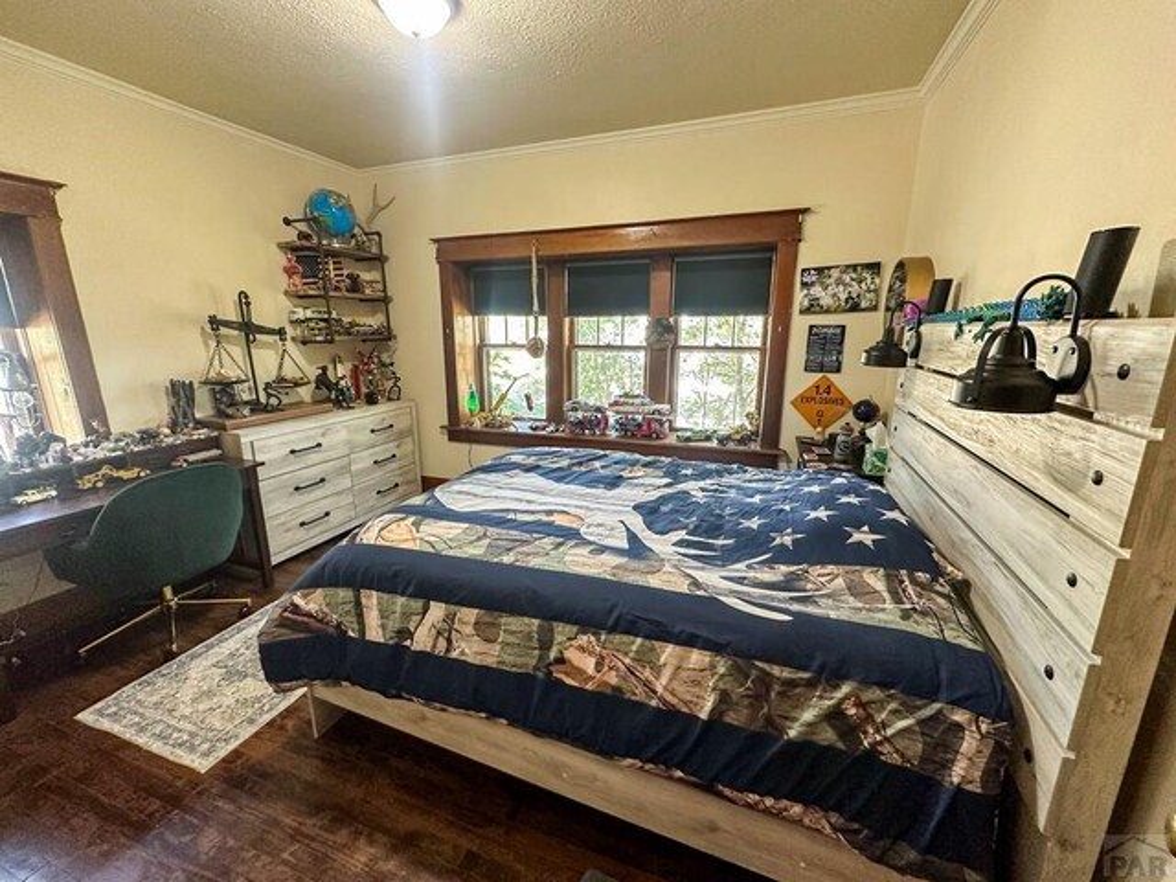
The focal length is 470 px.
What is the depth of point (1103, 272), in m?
0.961
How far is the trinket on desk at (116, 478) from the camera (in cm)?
215.8
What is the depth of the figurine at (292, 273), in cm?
326.4
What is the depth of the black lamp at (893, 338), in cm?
185.8
